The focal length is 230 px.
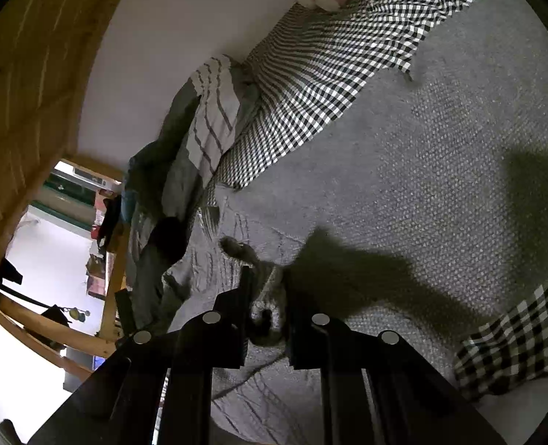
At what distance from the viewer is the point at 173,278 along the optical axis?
0.448m

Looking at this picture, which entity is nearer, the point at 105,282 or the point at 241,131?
the point at 241,131

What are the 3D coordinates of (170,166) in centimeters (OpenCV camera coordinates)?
(-36.1, -19.9, 72.4)

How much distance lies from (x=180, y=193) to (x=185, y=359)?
62.8 centimetres

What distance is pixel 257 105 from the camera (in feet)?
1.592

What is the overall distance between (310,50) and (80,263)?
266.9 centimetres

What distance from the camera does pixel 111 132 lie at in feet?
3.554

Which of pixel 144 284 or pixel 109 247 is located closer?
pixel 144 284

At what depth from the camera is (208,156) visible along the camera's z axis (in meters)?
0.571

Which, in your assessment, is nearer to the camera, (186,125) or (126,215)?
(186,125)

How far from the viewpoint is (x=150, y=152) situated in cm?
70.9

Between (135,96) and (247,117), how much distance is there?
0.970 m

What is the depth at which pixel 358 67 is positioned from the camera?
0.234 meters

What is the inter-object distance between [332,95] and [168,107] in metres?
1.148

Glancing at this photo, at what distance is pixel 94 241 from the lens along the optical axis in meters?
1.766

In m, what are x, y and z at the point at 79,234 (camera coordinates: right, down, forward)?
(-2.100, 0.121, 1.791)

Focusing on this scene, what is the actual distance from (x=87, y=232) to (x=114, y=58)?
185.0 centimetres

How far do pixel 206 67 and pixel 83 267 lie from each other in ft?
7.480

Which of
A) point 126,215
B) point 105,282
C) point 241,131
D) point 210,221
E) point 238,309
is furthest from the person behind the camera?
point 105,282

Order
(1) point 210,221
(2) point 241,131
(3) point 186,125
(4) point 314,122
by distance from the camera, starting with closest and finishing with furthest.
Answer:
1. (4) point 314,122
2. (1) point 210,221
3. (2) point 241,131
4. (3) point 186,125

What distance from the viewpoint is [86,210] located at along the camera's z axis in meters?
1.712

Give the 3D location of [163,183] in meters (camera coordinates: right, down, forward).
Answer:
(-0.375, -0.133, 0.703)

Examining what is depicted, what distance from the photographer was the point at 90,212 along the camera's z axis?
1.732 m
